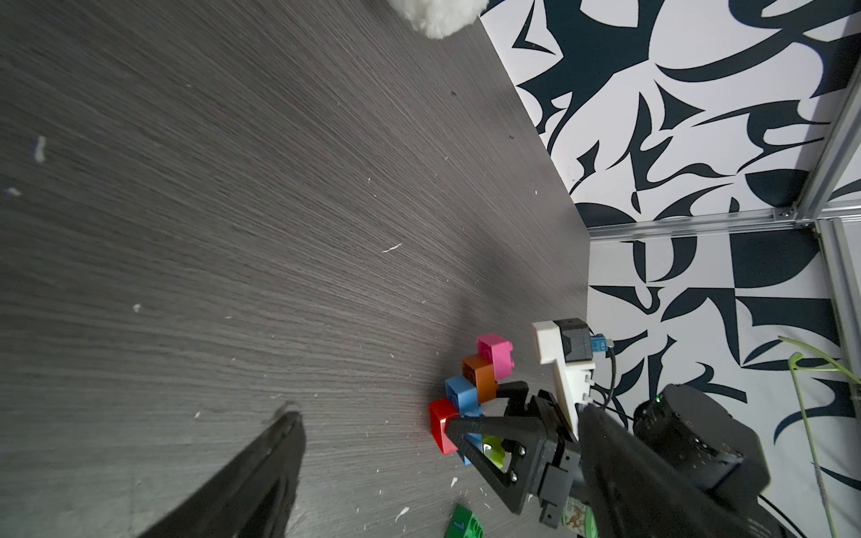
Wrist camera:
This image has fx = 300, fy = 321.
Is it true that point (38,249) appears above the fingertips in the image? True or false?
True
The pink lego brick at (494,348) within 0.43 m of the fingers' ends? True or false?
True
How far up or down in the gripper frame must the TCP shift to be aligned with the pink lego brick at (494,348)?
Down 0.122 m
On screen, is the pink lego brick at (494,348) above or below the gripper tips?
Above
